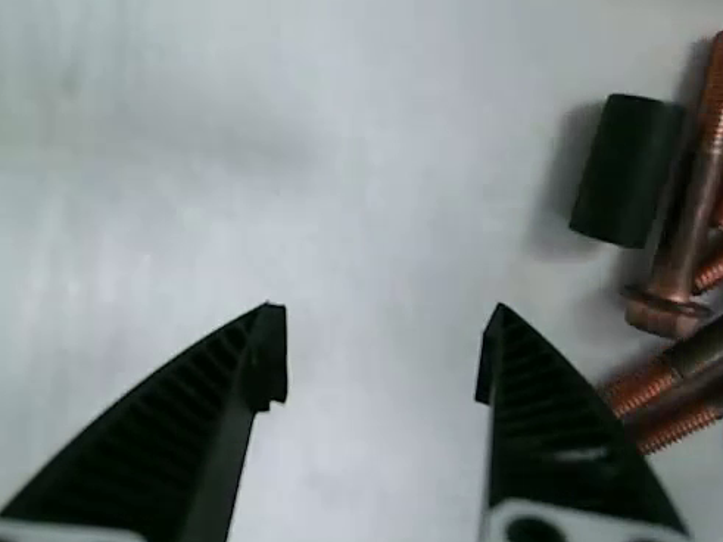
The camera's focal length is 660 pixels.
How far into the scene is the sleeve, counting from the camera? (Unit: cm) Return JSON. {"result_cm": 15.9}
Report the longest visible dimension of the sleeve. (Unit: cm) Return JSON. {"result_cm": 3.5}
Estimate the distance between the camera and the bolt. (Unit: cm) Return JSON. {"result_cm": 16.4}
